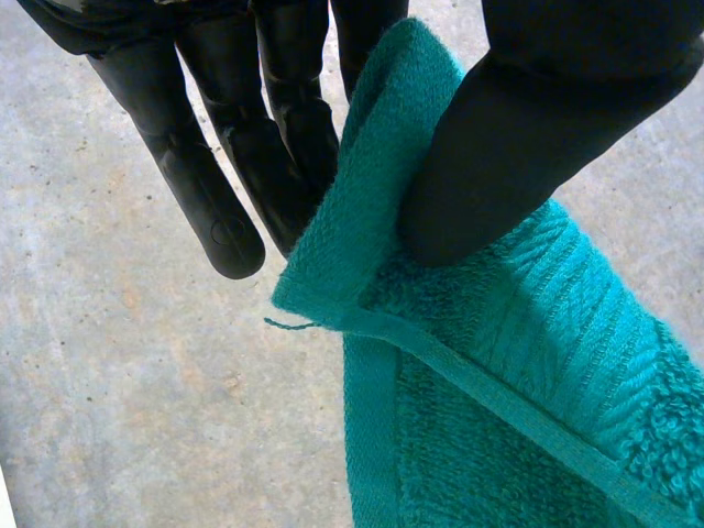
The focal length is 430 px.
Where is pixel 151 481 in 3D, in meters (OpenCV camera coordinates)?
(-0.291, 0.308, 0.616)

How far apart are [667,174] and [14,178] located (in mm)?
1238

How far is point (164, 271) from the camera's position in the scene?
0.691 metres

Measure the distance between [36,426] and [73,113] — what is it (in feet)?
1.640

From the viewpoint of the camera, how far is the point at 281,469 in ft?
2.134

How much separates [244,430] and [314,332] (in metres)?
0.182

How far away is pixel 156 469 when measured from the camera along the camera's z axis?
2.040 feet

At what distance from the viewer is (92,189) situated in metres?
0.700

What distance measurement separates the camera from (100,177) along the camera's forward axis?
0.707m

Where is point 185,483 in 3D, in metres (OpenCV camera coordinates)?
(-0.244, 0.314, 0.623)

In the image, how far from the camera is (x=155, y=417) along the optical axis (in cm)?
63.8

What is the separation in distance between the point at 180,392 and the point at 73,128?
1.562 ft

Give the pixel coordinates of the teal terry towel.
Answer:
[496, 407]

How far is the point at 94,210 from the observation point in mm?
693

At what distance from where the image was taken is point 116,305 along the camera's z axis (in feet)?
2.184
